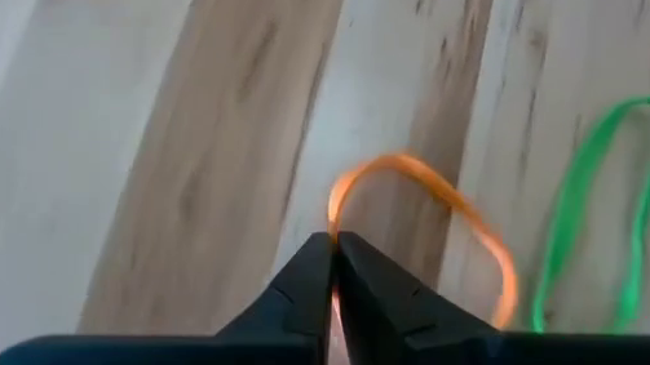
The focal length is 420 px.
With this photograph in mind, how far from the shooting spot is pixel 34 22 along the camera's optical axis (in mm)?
114

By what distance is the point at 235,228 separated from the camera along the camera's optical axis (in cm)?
11.0

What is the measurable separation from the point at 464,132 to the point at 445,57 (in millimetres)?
23

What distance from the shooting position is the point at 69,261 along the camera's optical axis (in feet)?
0.341

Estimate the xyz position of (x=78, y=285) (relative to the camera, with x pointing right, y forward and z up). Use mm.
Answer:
(-63, 103, -27)

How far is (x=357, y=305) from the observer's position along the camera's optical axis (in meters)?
0.081

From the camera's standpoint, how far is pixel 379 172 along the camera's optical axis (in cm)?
11.6

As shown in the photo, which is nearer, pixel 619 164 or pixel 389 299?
pixel 389 299

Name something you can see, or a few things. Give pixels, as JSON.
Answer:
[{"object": "orange rubber band", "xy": [433, 222]}, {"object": "green band", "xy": [601, 209]}]

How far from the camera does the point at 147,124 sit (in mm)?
112

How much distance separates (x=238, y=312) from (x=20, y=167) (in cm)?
7.1

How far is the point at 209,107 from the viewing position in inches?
4.53

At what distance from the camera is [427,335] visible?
58 millimetres

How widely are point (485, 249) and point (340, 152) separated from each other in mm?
47

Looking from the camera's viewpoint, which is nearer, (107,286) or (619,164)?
(107,286)

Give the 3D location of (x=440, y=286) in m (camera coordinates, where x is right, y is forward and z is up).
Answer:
(0.030, 0.113, -0.028)

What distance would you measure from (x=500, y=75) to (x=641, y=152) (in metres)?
0.046
